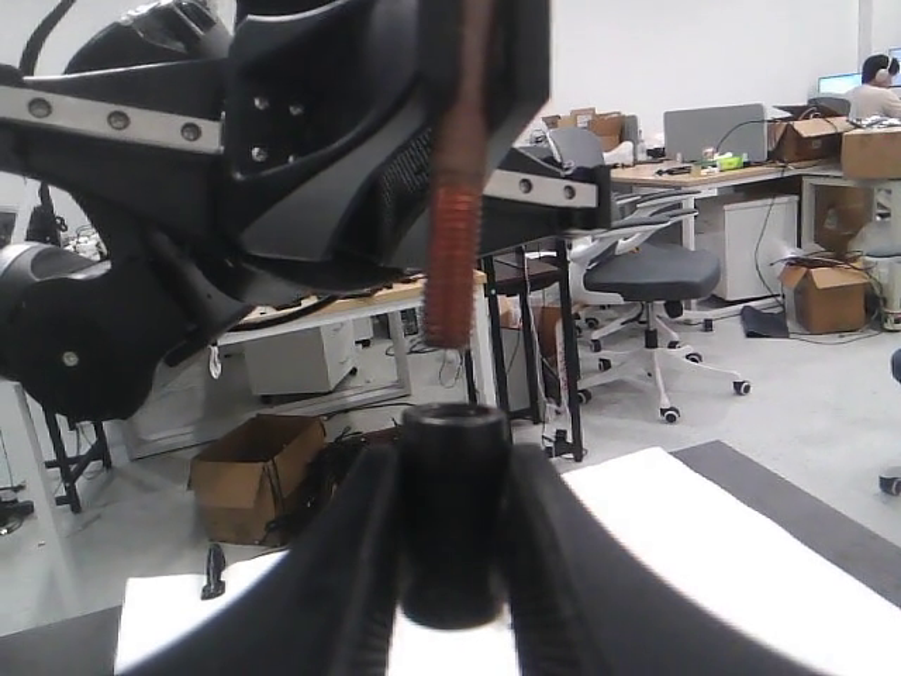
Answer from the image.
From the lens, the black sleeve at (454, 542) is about 106 mm away.
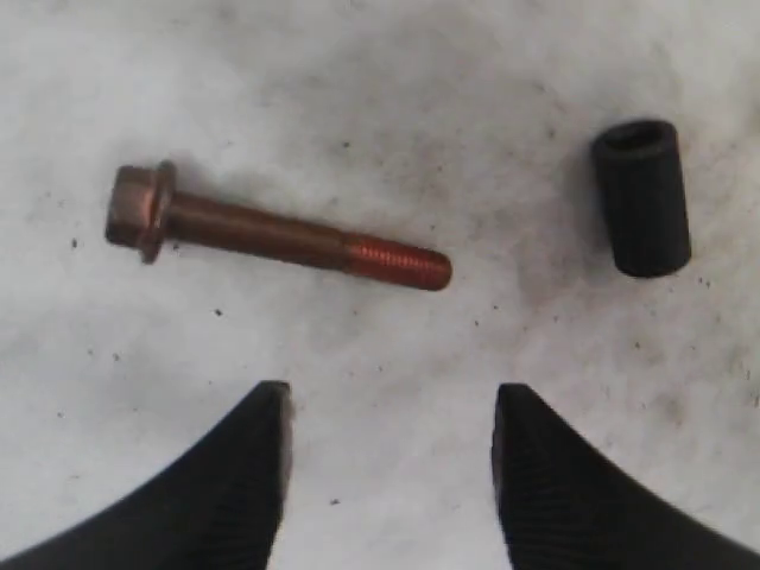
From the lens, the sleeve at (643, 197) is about 135 mm away.
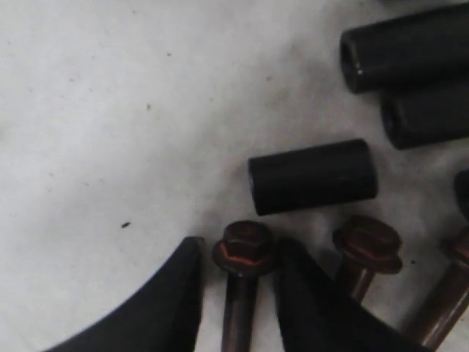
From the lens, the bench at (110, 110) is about 111 mm away.
